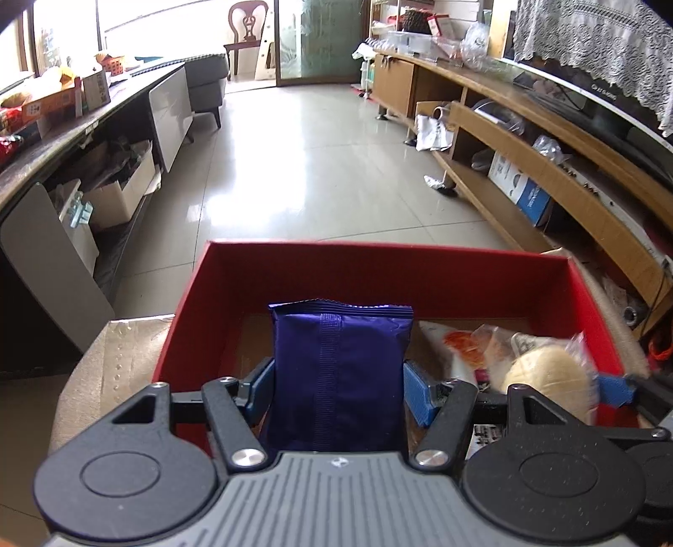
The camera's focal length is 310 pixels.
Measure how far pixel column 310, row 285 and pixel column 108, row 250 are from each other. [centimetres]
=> About 54.1 cm.
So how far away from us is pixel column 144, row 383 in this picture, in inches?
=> Roughly 7.7 in from the viewpoint.
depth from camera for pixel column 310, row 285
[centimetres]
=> Roughly 21.4 cm.
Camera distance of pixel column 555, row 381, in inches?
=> The depth is 5.3 in.
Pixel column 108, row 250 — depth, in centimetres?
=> It's roughly 50.3 cm from the lens.
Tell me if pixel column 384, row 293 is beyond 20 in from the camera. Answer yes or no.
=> No.
